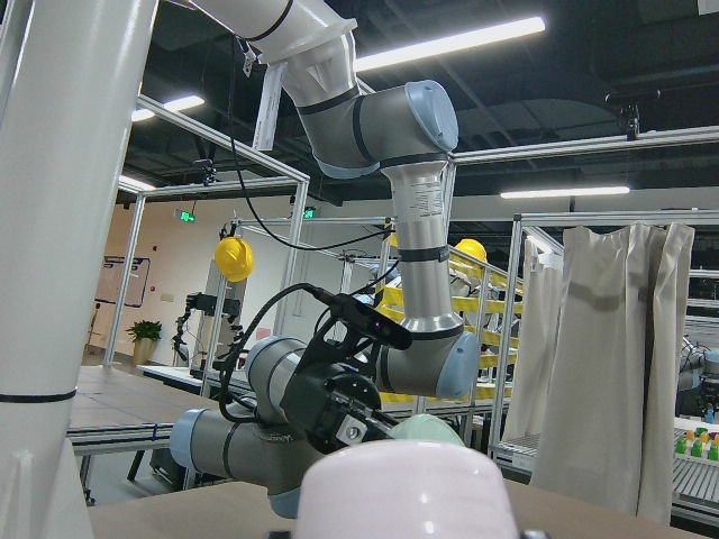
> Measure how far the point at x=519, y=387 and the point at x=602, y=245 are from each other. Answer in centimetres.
72.2
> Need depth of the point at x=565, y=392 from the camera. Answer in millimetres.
1885
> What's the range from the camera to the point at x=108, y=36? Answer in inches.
21.6
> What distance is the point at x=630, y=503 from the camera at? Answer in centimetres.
163.4
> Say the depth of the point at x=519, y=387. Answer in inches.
88.4
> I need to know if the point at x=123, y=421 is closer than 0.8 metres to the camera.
no
